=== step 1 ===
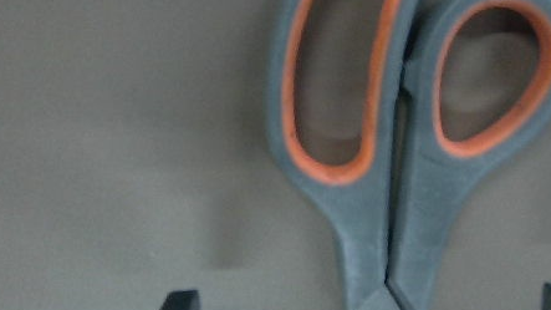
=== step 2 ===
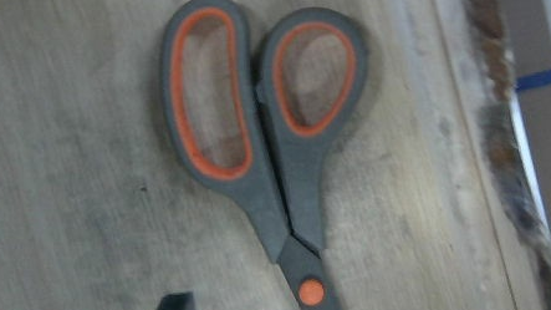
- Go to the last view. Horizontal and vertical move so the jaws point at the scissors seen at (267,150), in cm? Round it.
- Left 3 centimetres, up 3 centimetres.
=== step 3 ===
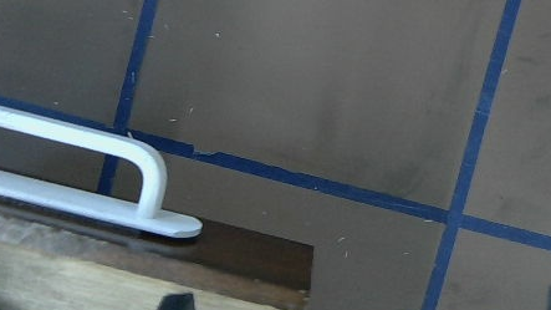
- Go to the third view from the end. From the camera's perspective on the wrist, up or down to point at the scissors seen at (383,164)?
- Up.
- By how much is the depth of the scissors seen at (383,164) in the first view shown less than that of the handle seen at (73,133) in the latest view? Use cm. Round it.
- 11 centimetres.
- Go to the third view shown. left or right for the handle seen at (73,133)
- Left.
